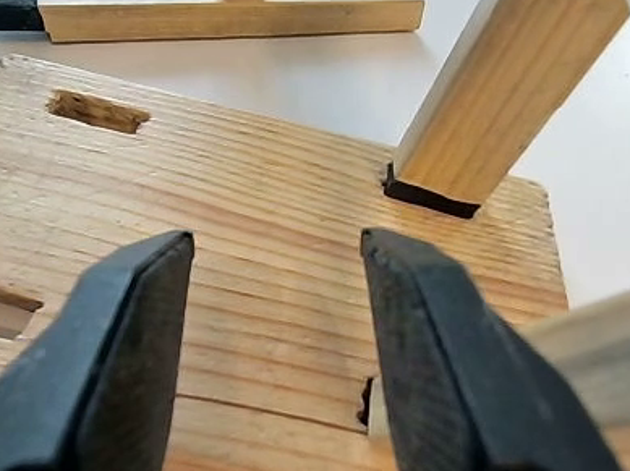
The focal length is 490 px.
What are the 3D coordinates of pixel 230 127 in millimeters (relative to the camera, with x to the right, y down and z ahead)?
(-33, -42, 187)

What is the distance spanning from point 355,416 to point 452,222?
8.4cm

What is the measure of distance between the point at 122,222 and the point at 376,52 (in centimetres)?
18.8

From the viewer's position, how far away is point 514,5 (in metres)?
0.136

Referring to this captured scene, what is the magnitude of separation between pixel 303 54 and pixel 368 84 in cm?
4.0

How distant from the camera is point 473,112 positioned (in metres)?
0.159

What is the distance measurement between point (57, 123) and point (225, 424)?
0.122 m

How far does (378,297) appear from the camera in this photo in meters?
0.094

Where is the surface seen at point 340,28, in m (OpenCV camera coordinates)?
(0.015, -0.119, 0.278)

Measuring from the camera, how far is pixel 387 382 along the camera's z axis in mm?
88

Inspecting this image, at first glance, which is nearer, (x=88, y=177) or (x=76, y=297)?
(x=76, y=297)

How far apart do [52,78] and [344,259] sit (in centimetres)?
13.3

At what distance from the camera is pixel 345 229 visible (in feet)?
0.543

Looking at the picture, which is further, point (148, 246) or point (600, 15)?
point (600, 15)

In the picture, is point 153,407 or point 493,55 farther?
point 493,55

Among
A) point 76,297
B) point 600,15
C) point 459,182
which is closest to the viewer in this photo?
point 76,297

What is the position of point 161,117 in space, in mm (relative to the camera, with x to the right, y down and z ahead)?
(-58, -45, 182)

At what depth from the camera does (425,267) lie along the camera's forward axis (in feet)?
0.254

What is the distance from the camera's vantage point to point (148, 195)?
15.8 centimetres

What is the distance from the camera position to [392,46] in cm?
28.4

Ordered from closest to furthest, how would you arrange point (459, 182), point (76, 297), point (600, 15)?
point (76, 297) < point (600, 15) < point (459, 182)

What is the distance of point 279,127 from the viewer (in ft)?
0.630

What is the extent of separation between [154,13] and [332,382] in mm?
206
